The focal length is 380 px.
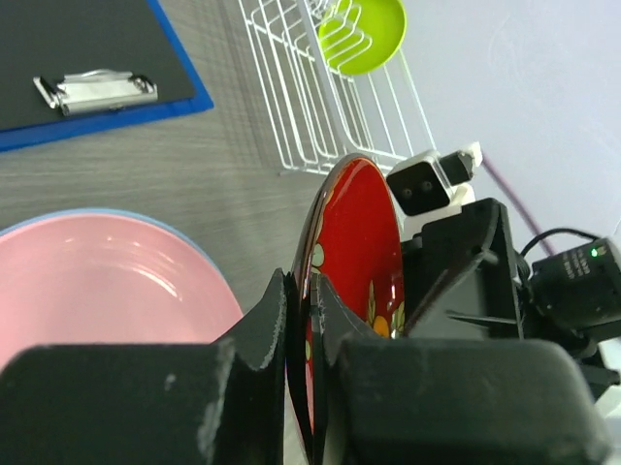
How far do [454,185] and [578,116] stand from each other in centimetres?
50.3

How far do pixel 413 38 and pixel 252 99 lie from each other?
1.495 ft

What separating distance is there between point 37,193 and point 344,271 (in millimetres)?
207

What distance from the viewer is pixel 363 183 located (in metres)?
0.194

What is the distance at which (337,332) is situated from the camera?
87 millimetres

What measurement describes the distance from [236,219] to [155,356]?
0.354m

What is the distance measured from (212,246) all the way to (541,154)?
601 mm

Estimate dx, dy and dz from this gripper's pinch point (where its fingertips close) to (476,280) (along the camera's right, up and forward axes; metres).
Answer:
(0.097, -0.008, 0.066)

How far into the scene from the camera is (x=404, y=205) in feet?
0.983

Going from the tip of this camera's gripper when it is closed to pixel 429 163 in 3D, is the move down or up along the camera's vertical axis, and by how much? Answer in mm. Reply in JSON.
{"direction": "up", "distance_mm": 70}

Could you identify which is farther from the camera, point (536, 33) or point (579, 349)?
point (536, 33)

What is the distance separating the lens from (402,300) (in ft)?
0.785

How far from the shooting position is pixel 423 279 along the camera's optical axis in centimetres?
25.3

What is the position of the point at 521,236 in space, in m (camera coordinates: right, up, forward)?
(0.384, -0.004, 0.692)

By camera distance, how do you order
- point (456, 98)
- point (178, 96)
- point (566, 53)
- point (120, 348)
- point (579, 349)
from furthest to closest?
point (456, 98) → point (566, 53) → point (178, 96) → point (579, 349) → point (120, 348)

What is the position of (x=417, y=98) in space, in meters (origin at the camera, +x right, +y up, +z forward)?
(0.211, 0.271, 0.753)

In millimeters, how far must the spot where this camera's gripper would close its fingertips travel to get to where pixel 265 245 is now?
258

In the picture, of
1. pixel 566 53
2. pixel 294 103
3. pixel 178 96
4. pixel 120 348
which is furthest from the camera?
pixel 566 53

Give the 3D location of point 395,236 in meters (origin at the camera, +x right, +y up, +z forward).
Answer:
(0.050, -0.001, 0.230)

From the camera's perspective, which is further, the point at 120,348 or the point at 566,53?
the point at 566,53

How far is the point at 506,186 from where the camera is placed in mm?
694

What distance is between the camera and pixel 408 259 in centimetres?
27.0

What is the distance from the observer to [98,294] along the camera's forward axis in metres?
0.242

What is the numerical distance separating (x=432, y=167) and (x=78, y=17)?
0.301 m

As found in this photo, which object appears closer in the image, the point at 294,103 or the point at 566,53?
the point at 294,103

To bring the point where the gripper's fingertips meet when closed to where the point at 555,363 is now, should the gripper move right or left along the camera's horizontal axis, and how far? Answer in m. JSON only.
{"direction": "right", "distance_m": 0.025}

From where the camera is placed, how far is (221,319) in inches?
11.85
